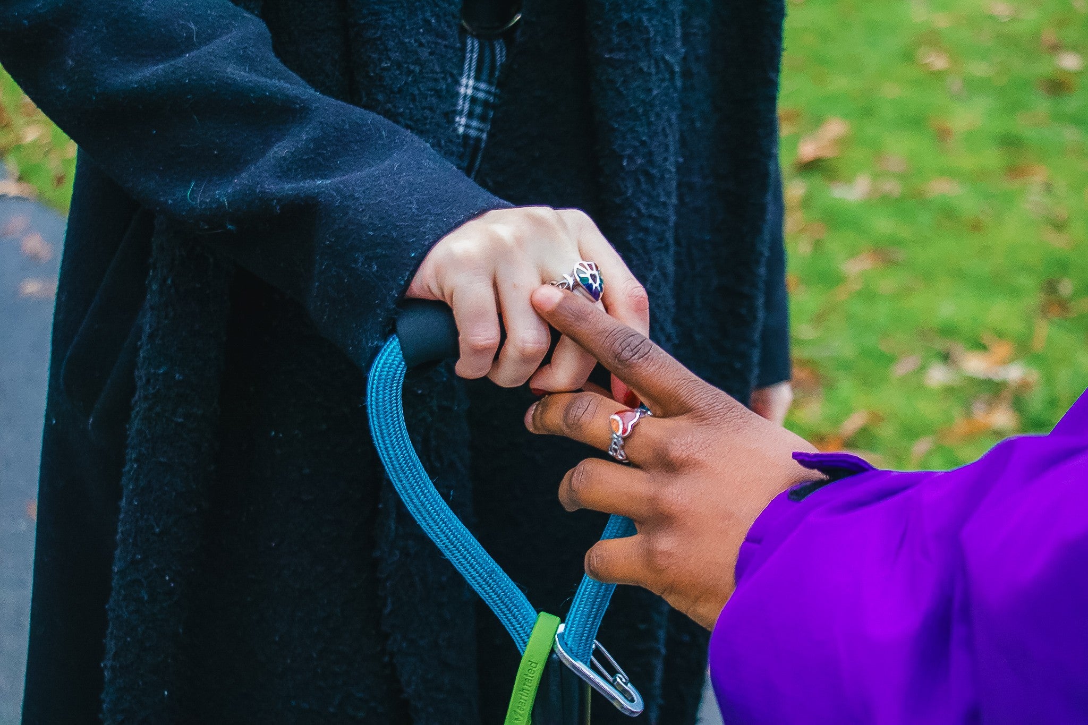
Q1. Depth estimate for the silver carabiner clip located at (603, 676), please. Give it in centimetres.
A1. 49 centimetres

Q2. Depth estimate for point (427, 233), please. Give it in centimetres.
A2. 42 centimetres

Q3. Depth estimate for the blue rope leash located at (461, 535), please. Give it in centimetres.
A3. 45 centimetres

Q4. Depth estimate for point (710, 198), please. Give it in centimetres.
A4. 59 centimetres

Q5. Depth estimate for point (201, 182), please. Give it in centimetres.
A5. 44 centimetres

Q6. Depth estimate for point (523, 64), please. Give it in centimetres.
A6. 52 centimetres

